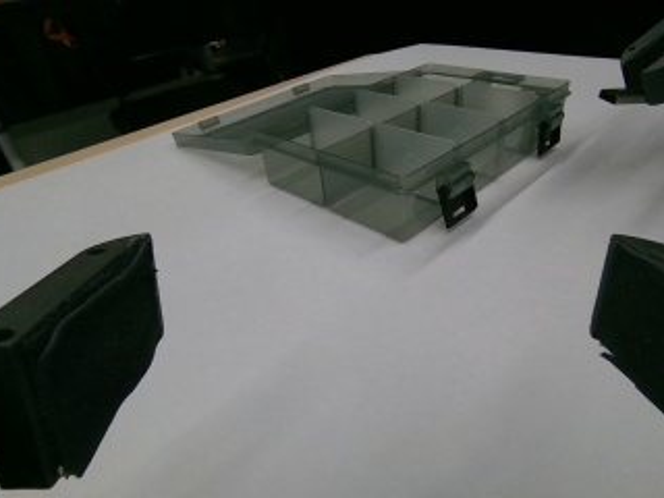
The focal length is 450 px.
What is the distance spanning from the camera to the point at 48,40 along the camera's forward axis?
1.299m

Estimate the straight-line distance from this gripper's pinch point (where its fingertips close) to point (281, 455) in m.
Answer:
0.086

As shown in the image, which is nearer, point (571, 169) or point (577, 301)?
point (577, 301)

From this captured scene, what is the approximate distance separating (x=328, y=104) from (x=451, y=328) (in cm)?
21.6

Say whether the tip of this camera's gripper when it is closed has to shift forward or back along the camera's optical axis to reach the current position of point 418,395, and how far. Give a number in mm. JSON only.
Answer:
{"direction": "forward", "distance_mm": 56}

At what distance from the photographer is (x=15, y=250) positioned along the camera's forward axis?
28.8 centimetres

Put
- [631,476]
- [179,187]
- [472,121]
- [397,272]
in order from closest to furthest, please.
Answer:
[631,476] → [397,272] → [472,121] → [179,187]

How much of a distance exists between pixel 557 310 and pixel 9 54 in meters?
1.600

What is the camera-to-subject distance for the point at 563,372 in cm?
16.8

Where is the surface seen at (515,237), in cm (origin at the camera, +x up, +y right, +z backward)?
(0.6, 10.1, -24.3)

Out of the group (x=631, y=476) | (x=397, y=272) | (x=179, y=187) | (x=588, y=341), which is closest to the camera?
(x=631, y=476)

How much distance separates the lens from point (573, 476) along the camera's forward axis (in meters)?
0.137

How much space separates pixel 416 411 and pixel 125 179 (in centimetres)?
30.3

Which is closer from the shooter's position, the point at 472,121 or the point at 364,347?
the point at 364,347

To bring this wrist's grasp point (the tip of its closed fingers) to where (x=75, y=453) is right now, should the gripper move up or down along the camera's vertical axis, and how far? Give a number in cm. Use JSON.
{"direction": "down", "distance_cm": 2.8}

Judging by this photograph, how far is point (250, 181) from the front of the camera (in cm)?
33.5

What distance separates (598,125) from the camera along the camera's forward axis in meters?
0.362

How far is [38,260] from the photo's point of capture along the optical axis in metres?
0.274

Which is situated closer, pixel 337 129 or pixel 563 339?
pixel 563 339

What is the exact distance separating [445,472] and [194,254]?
0.180m

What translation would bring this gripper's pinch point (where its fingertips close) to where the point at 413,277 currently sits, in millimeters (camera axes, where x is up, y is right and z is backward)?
(-12, 28, -113)

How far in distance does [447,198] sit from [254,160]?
0.183 metres

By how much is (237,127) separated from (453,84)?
20.3 centimetres

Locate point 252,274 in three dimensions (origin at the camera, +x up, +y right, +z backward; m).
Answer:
(-0.014, -0.042, -0.240)

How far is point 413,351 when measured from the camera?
185 mm

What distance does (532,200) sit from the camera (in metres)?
0.274

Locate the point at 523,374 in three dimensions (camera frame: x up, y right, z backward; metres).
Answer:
(-0.048, 0.073, -0.170)
